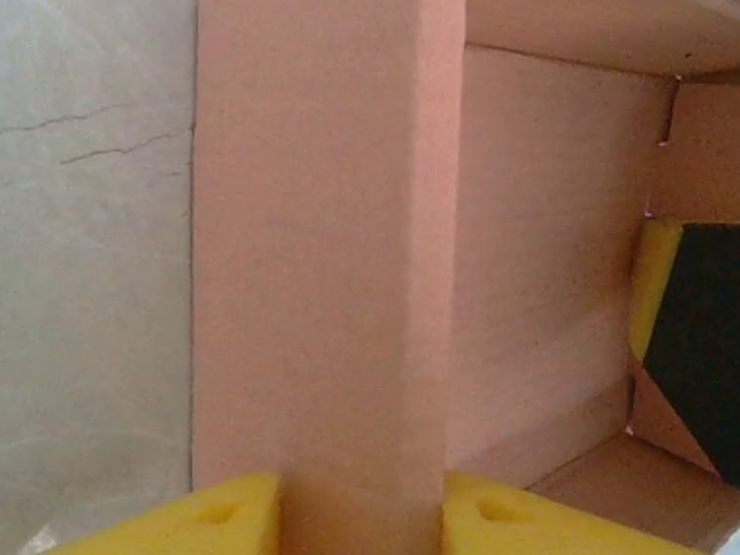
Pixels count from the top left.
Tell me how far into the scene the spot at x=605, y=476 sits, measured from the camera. 0.191 metres
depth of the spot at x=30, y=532 0.093 metres
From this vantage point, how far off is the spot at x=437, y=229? 0.077 metres
